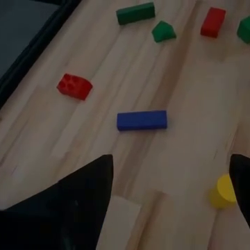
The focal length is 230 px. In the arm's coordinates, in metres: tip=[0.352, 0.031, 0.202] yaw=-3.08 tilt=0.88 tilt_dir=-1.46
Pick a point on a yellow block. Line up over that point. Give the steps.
Yellow block: at (222, 191)
Spot straight below the gripper: (172, 223)
Gap right in the image ~ 0.055 m
Gap up in the image ~ 0.024 m
Image right, in the arm's axes = (cos(yaw), sin(yaw)) = (cos(-3.08), sin(-3.08)) = (-0.998, -0.062)
Image up, in the arm's axes = (-sin(yaw), cos(yaw)) = (0.062, -0.998)
Move = gap right * image right + gap up * image up = 0.055 * (-0.998, -0.062) + 0.024 * (0.062, -0.998) = (-0.053, -0.027) m
New position = tip + move = (0.352, 0.031) + (-0.053, -0.027) = (0.299, 0.004) m
Length of the move = sqrt((-0.053)**2 + (-0.027)**2) = 0.059 m
Lined up before the move (within 0.02 m)? 0.059 >= 0.02, so no
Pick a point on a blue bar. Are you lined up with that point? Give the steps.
Blue bar: at (142, 119)
Spot straight below the gripper: (172, 223)
Gap right in the image ~ -0.038 m
Gap up in the image ~ 0.141 m
Image right, in the arm's axes = (cos(yaw), sin(yaw)) = (cos(-3.08), sin(-3.08)) = (-0.998, -0.062)
Image up, in the arm's axes = (-sin(yaw), cos(yaw)) = (0.062, -0.998)
Move = gap right * image right + gap up * image up = -0.038 * (-0.998, -0.062) + 0.141 * (0.062, -0.998) = (0.047, -0.138) m
New position = tip + move = (0.352, 0.031) + (0.047, -0.138) = (0.399, -0.107) m
Length of the move = sqrt(0.047**2 + (-0.138)**2) = 0.146 m
Lined up (within 0.02 m)? 0.146 >= 0.02, so no
